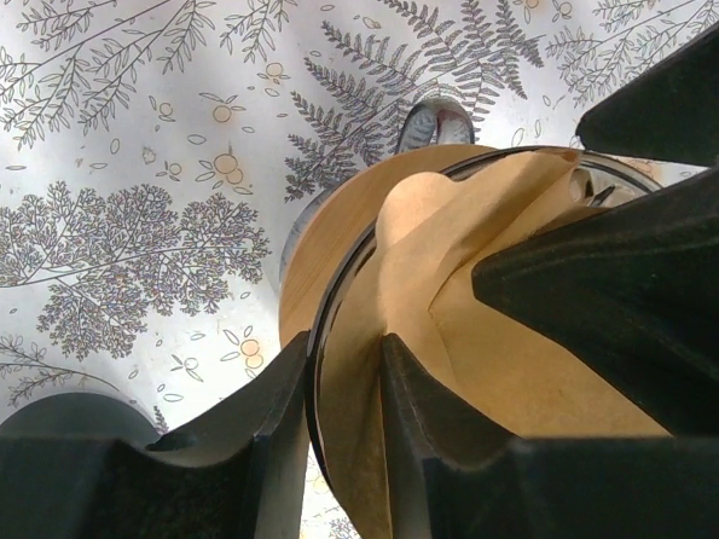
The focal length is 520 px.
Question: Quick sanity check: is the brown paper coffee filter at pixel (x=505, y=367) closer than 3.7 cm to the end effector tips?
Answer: No.

